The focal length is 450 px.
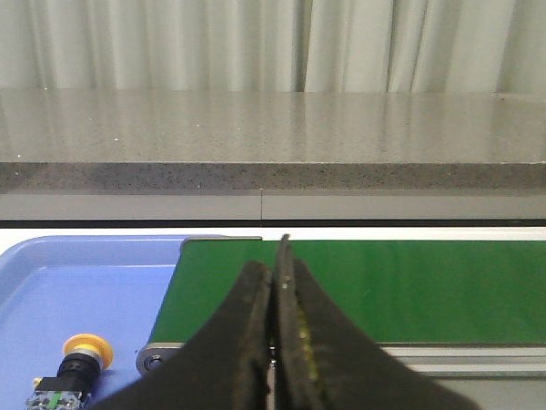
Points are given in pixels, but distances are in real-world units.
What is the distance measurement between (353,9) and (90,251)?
2.862 feet

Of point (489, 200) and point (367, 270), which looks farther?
point (489, 200)

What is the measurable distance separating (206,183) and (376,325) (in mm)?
339

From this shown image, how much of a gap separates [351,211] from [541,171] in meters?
0.26

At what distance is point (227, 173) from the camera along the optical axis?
1.947 ft

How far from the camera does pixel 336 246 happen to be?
43.3 centimetres

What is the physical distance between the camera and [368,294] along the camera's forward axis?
36.0 cm

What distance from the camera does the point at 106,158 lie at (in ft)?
1.96

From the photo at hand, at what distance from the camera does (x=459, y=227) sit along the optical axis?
2.087ft

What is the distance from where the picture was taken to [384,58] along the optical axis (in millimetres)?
1124

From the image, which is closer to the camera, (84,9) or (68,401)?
(68,401)

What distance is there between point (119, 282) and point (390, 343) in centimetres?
30.9

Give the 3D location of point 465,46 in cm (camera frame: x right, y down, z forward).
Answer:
(48.8, -40.3, 112.4)

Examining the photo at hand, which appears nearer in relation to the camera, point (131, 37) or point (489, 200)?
point (489, 200)

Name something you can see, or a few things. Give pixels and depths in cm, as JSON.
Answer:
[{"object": "light blue tray", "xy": [64, 289], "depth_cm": 48.1}]

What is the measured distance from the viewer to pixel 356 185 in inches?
23.86

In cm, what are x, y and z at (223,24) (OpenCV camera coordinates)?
(-12.2, -44.4, 108.2)

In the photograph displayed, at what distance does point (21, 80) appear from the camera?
3.686 ft
